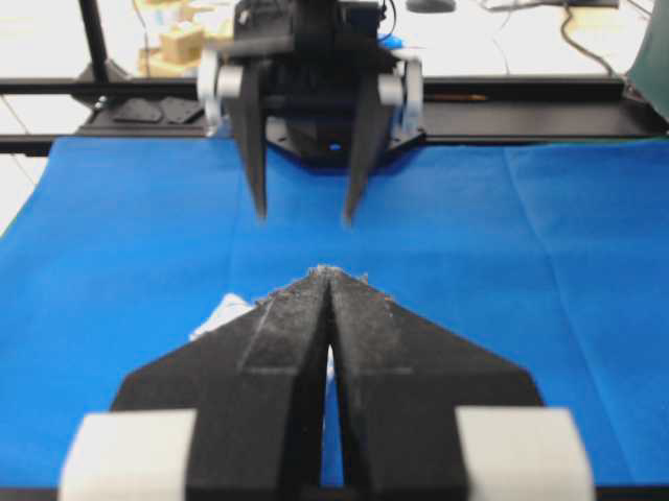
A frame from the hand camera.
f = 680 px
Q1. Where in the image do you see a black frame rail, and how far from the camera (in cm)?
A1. (x=523, y=110), 87.0 cm

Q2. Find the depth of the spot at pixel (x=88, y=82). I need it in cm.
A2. 90.3 cm.

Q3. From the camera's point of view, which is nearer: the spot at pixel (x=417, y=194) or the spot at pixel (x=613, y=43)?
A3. The spot at pixel (x=417, y=194).

